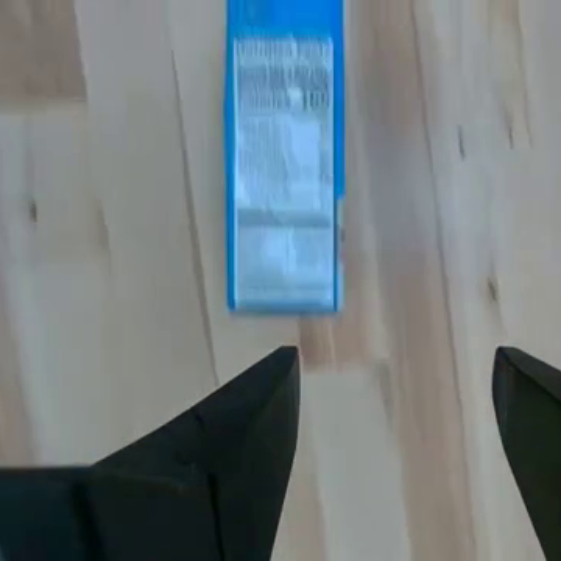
Forward distance along the gripper's axis, fingertips to the box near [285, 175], in millimetres? Leave out the unit.
Answer: 95
Aligning with the box. Lateral correction? Vertical correction, in millimetres? Leave out the unit. Use signs: + is right and up.
Answer: -35, 27
